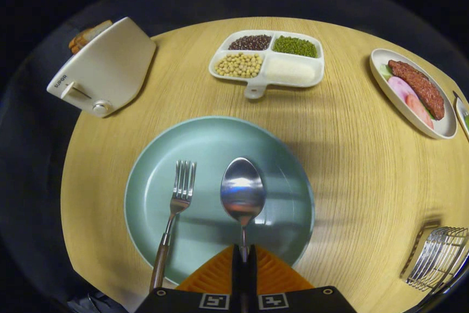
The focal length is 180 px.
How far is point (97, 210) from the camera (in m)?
0.223
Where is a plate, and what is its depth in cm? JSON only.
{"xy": [208, 140], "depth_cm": 19.2}
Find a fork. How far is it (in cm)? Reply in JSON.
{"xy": [183, 183], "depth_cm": 19.2}
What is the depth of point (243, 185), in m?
0.170
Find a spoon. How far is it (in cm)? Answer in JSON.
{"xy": [242, 193], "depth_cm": 16.8}
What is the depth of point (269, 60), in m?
0.202
